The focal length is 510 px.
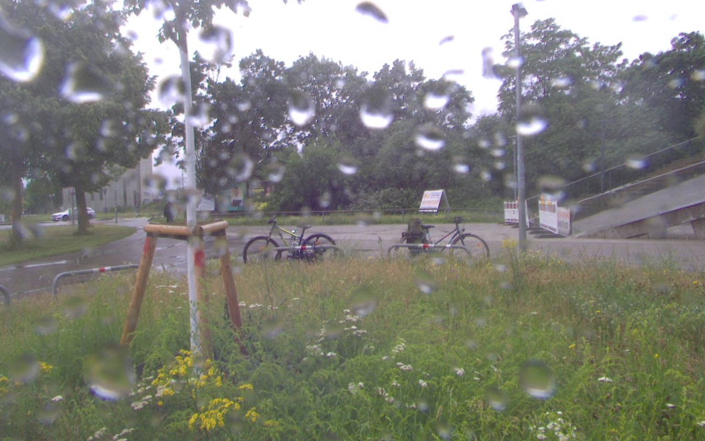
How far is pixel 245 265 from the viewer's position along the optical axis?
9081 mm

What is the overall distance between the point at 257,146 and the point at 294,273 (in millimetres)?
41887

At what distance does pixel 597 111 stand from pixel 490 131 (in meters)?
8.12

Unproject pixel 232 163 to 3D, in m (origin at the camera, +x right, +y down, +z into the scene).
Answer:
(-11.61, -5.25, 48.24)

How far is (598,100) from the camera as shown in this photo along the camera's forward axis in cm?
3846

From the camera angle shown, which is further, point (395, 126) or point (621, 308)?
point (395, 126)

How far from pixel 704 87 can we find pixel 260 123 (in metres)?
38.5

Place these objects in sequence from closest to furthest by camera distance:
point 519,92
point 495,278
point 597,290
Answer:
point 597,290
point 495,278
point 519,92

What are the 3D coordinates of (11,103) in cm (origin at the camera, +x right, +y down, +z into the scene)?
(-988, -324, 1412)

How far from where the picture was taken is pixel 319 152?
132 ft

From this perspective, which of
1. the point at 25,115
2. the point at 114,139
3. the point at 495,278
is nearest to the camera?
the point at 495,278

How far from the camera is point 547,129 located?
39115mm

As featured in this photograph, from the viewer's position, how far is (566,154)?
124 ft

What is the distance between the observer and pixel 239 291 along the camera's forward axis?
6325 millimetres

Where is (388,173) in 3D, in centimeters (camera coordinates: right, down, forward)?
(291, -368, 4147)

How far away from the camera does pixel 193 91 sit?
126 inches

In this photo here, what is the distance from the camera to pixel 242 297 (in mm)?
6093

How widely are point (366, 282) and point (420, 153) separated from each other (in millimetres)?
36018

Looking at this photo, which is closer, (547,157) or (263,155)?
(547,157)

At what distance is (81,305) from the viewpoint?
609 cm

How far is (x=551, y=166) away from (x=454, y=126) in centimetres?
909

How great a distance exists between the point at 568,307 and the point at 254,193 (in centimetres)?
3829

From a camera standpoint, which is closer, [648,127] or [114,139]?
[114,139]
